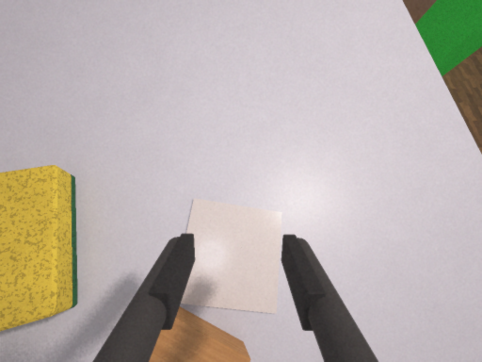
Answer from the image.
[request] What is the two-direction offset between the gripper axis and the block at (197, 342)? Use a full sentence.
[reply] For the TCP to aim directly at the block at (197, 342), the required in-plane correction is 1.1 inches to the left and 3.0 inches down.
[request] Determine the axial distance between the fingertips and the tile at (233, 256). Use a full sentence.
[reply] The forward offset of the tile at (233, 256) from the gripper's fingertips along the gripper's pointing direction is 2.5 inches.
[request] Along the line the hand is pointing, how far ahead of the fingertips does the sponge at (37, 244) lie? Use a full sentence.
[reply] Ignoring sideways offset, the sponge at (37, 244) is ahead of the fingertips along the gripper's axis by 1.2 inches.
